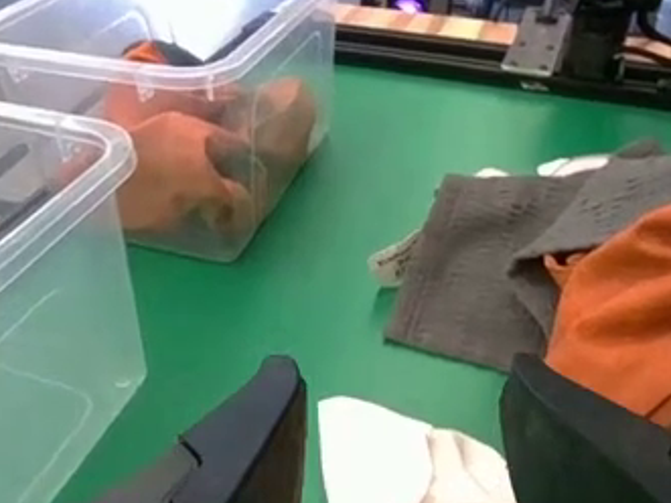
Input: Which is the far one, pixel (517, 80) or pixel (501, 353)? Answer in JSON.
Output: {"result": "pixel (517, 80)"}
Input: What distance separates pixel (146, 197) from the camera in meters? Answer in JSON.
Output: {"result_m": 0.453}
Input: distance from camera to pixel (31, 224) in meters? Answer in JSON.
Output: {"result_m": 0.262}
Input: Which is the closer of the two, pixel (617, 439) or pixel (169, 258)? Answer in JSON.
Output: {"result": "pixel (617, 439)"}
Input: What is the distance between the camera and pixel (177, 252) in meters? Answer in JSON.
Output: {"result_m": 0.485}
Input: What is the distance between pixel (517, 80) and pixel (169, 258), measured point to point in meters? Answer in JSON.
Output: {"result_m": 0.410}
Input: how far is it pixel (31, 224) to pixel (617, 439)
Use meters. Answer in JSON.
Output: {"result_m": 0.245}
